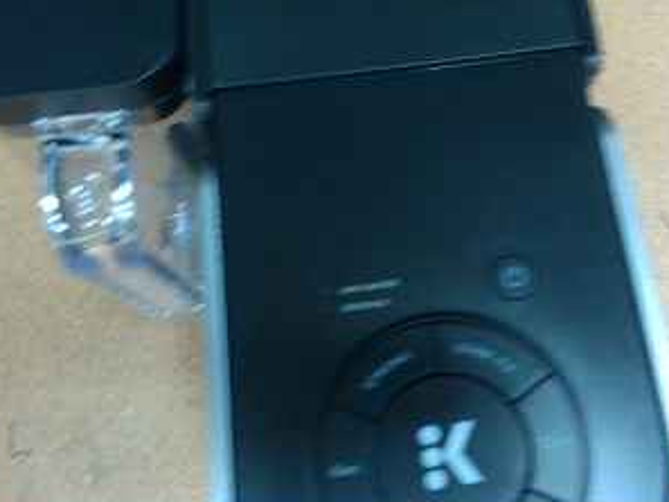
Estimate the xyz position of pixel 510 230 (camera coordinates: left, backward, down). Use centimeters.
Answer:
(-4.8, -18.7, -0.6)

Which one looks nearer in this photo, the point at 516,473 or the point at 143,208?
the point at 516,473

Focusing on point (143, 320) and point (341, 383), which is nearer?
point (341, 383)

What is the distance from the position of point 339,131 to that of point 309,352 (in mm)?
63

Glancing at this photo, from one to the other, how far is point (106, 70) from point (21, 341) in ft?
1.135

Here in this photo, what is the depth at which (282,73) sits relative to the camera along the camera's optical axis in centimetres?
20.1

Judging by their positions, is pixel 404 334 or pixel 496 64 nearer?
pixel 404 334

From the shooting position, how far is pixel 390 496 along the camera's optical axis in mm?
171

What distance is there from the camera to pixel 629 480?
0.171 meters

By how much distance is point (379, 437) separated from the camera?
0.174m

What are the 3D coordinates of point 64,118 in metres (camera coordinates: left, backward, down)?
(0.083, -0.216, -0.041)

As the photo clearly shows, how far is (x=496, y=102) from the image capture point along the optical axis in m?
0.197

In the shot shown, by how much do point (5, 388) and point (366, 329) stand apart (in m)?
0.390

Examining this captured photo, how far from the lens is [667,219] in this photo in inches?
19.81

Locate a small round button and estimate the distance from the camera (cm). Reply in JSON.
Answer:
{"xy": [512, 275], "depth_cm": 18.4}

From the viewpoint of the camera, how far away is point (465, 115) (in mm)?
196

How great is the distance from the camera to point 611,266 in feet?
0.605
